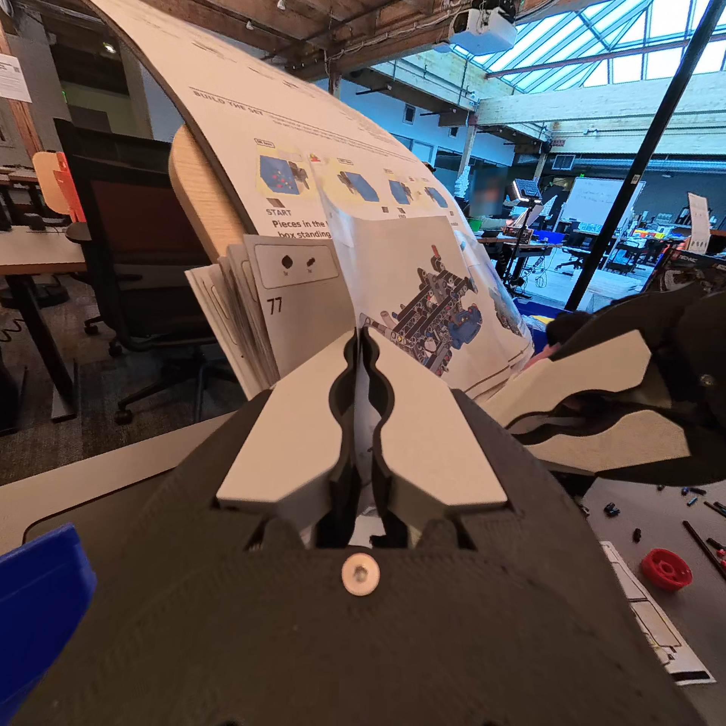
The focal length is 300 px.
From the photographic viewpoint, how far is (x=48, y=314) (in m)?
2.177

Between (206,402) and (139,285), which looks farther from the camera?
(206,402)

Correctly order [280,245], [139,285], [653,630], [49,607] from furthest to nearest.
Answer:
[139,285] > [653,630] > [49,607] > [280,245]

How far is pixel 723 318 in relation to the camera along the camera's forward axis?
13.6cm

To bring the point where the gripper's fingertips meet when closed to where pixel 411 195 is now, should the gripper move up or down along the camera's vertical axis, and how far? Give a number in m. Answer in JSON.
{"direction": "up", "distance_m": 0.142}

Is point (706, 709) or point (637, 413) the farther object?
point (706, 709)

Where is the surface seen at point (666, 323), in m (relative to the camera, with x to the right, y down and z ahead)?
(0.143, -0.018, 0.143)

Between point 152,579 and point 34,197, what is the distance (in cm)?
413.7

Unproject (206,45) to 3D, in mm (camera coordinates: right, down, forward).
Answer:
(-104, -212, 203)

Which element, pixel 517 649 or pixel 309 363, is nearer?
pixel 517 649

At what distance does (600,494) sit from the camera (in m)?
0.383

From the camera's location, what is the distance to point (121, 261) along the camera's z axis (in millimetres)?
962

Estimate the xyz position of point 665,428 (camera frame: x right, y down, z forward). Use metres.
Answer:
(0.141, 0.031, 0.141)

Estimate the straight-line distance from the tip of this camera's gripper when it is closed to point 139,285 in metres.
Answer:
1.175

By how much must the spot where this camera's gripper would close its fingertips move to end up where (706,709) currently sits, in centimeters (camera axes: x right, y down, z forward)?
(25.0, 26.8, 7.0)

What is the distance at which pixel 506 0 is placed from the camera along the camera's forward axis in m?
3.237

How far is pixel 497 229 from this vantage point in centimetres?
302.8

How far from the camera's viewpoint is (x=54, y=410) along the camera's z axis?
1357 millimetres

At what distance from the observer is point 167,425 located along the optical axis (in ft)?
4.575

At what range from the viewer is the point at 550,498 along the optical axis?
0.211 ft

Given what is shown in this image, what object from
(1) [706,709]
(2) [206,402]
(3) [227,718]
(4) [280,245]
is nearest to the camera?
(3) [227,718]

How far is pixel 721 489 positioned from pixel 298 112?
67.1 centimetres

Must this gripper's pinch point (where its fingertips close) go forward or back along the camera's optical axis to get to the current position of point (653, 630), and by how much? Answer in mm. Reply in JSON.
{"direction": "forward", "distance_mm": 109}

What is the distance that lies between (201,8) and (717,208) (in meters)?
8.595

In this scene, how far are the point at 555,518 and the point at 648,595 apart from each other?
14.54 inches

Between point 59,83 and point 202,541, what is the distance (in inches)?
295.70

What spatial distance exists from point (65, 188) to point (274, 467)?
1729mm
